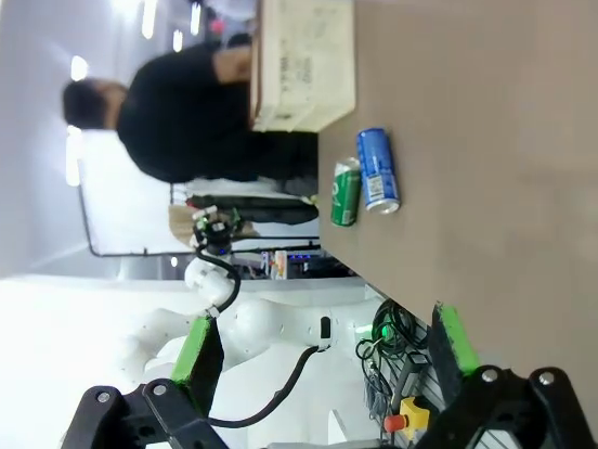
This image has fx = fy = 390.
Measured from the camera's view, what's the offset of the green can located at (x=348, y=178) from the blue can located at (x=379, y=185) in left/right, up/down and forward/back?
left 1.2in, up 0.8in, forward 7.4in
Is the blue can located at (x=379, y=185) slimmer than 0.95in? (yes/no)
no
